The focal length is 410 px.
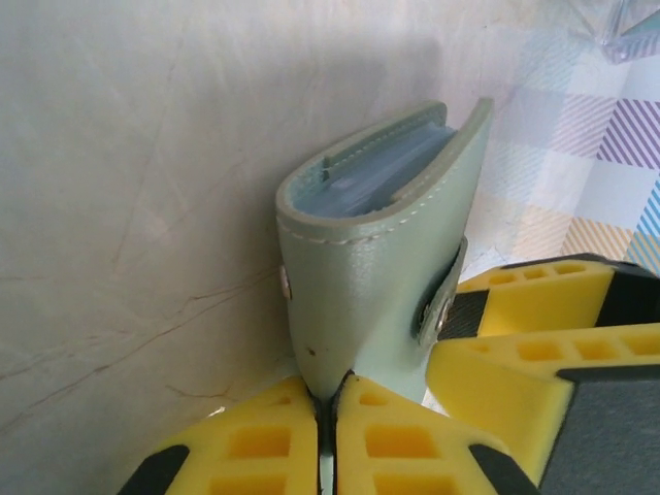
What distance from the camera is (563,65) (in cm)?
22.5

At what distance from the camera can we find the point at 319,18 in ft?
0.234

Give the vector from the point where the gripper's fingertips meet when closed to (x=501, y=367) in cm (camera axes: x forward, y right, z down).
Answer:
(0.6, 4.3, -0.6)

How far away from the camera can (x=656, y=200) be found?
1.820ft

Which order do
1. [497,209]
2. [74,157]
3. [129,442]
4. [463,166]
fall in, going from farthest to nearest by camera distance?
[497,209] > [463,166] > [129,442] > [74,157]

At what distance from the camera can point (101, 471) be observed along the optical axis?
6.7 centimetres

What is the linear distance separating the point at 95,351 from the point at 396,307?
5.6 centimetres

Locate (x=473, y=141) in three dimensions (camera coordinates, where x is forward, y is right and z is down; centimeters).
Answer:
(9.4, 3.5, -2.5)

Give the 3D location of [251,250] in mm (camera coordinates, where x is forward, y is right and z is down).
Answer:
(77, -14, 0)

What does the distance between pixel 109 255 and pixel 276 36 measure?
0.043m

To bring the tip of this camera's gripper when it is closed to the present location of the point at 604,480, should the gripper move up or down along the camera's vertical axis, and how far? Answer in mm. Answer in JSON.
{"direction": "down", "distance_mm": 17}

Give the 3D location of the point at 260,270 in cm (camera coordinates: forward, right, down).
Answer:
(8.1, -1.3, 0.4)

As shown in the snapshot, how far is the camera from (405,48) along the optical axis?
9.6 centimetres

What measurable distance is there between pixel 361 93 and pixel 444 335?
0.101m

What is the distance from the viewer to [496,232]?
229mm

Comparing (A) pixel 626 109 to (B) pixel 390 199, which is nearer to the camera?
(B) pixel 390 199

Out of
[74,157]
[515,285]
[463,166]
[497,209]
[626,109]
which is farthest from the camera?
[626,109]

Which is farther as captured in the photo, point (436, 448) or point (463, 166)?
point (463, 166)

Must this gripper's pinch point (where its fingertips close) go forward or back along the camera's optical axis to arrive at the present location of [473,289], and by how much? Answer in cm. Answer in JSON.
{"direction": "forward", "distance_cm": 5.7}

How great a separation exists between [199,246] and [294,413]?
0.112 ft

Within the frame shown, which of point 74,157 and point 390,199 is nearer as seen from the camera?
point 74,157

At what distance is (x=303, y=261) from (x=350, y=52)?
0.148 feet

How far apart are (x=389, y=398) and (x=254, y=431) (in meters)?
0.026

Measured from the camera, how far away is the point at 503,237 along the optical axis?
0.814 feet

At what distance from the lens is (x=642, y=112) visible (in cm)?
55.8

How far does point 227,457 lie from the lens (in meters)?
0.062

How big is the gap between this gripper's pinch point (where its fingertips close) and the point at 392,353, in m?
0.019
